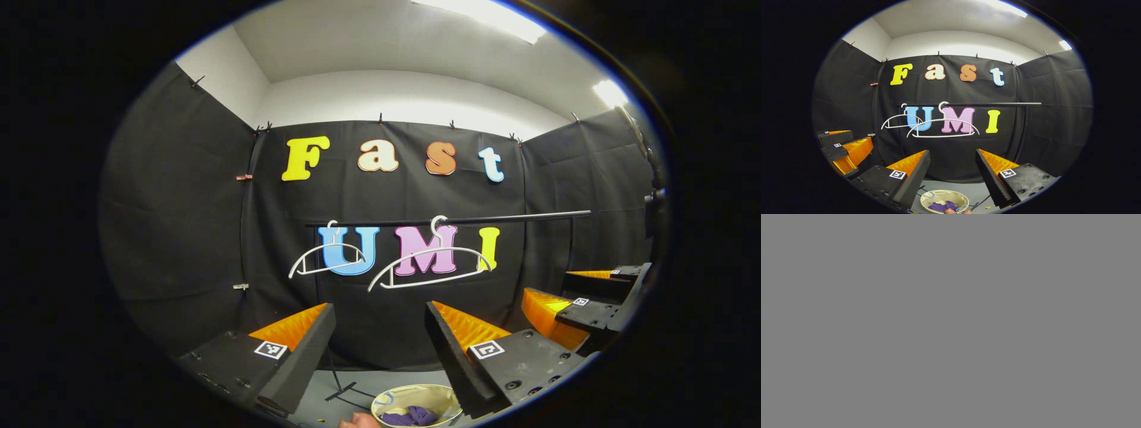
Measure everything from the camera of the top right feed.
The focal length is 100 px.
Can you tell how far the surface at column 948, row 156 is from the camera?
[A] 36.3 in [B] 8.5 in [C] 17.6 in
A
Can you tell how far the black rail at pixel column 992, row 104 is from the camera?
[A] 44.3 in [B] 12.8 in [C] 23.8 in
B
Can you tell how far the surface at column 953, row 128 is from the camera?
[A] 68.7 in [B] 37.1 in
B
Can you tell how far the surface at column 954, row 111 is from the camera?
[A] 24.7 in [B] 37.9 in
B
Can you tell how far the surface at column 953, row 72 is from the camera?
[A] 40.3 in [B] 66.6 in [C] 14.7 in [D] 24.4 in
A
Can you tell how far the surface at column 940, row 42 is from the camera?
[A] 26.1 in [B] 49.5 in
B
